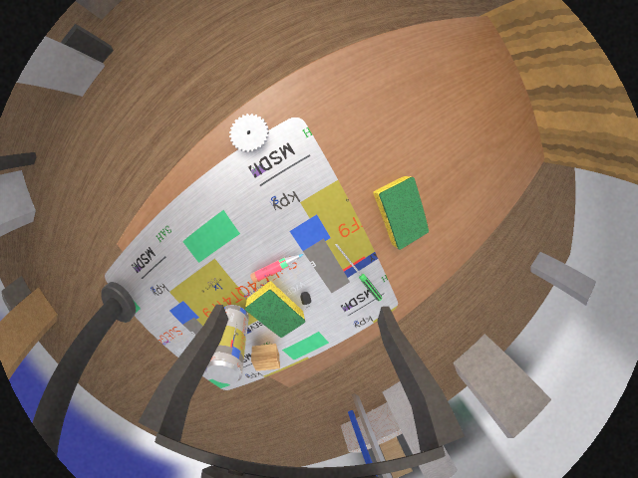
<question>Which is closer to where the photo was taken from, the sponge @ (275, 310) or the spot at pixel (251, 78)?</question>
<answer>sponge @ (275, 310)</answer>
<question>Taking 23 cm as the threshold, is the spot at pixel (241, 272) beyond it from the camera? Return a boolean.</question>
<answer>true</answer>
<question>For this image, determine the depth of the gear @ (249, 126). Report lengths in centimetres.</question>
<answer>24.2</answer>
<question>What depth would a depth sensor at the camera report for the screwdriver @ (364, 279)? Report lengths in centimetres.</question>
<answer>35.5</answer>
